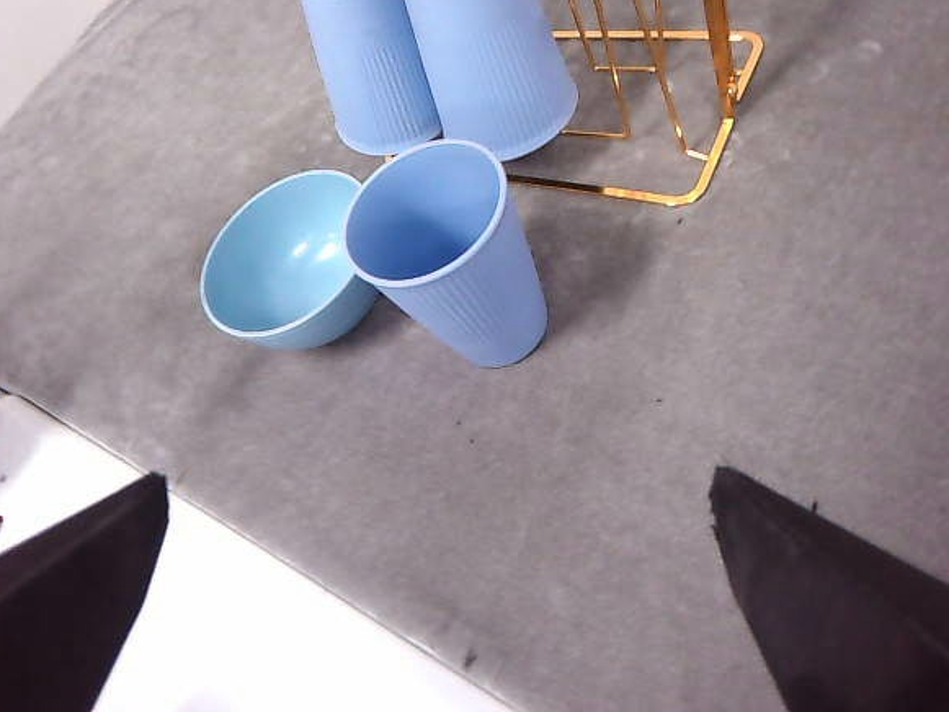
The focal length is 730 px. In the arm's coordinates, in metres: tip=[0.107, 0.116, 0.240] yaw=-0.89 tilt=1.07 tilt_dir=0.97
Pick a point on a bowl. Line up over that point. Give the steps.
Bowl: pixel (283, 286)
Going straight down, the gripper lands at: (704, 705)
Gap right in the picture ~ -0.213 m
Gap up in the picture ~ 0.254 m
Picture right, in the arm's axes = (cos(yaw), sin(yaw)) = (cos(-0.89), sin(-0.89)) = (0.629, -0.777)
Picture up, in the arm's axes = (-sin(yaw), cos(yaw)) = (0.777, 0.629)
Move = gap right * picture right + gap up * picture up = -0.213 * (0.629, -0.777) + 0.254 * (0.777, 0.629) = (0.063, 0.325) m
Target = tip + move = (0.107, 0.116) + (0.063, 0.325) = (0.170, 0.441) m
Length of the move = sqrt(0.063**2 + 0.325**2) = 0.331 m
Lined up before moving (within 0.02 m)? 0.331 >= 0.02, so no
